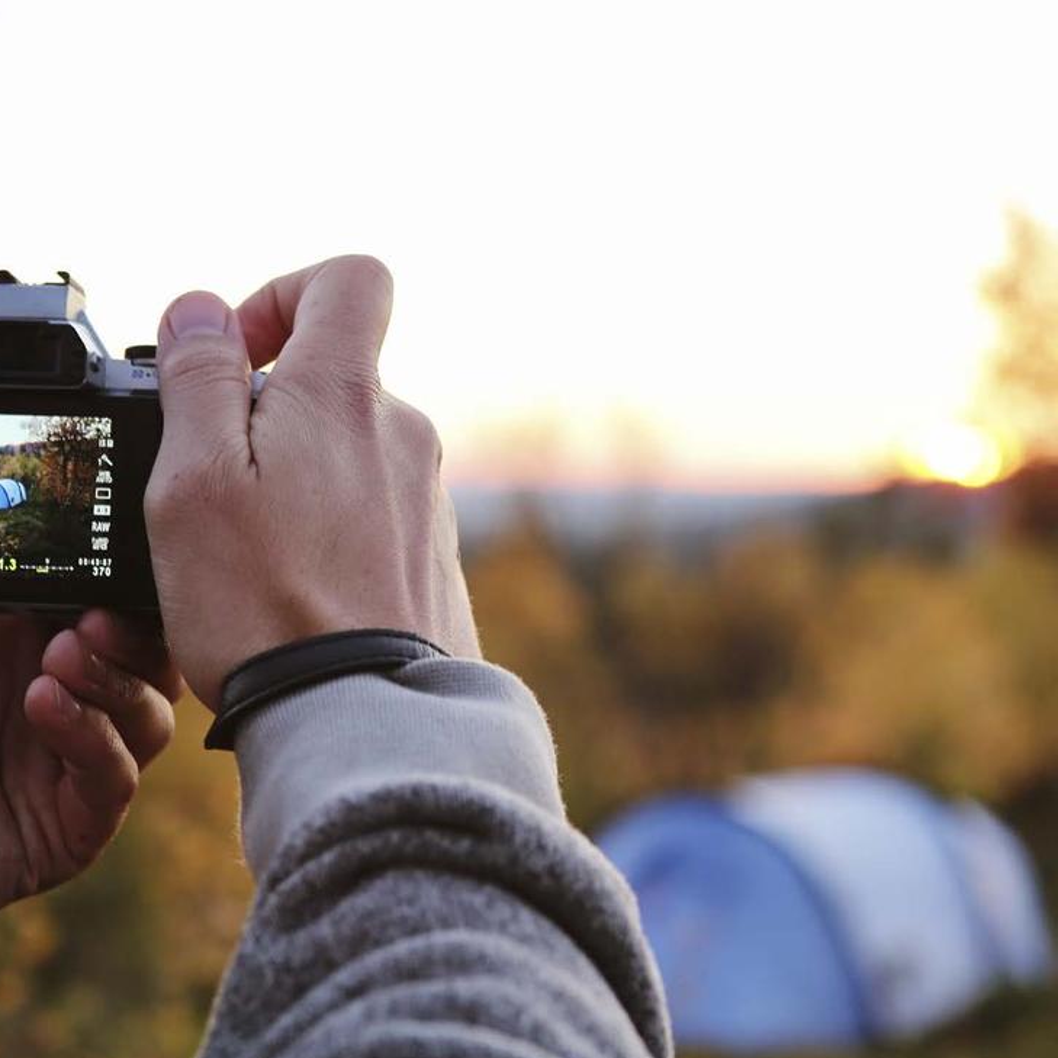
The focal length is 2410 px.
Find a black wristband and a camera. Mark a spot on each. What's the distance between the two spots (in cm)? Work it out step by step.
Black wristband: pixel (309, 671), depth ≈ 56.0 cm
Camera: pixel (5, 463), depth ≈ 70.1 cm
Gap in the image plane ≈ 10.6 cm
Depth gap = 70.1 - 56.0 = 14.1 cm
Straight-line distance = √(gap in the image plane² + depth gap²) = √(10.6² + 14.1²) = 17.6 cm
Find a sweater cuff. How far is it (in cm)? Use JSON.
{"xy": [389, 745], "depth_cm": 51.9}
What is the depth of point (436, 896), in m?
0.478
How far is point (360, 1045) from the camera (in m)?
0.446
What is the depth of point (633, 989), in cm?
49.4
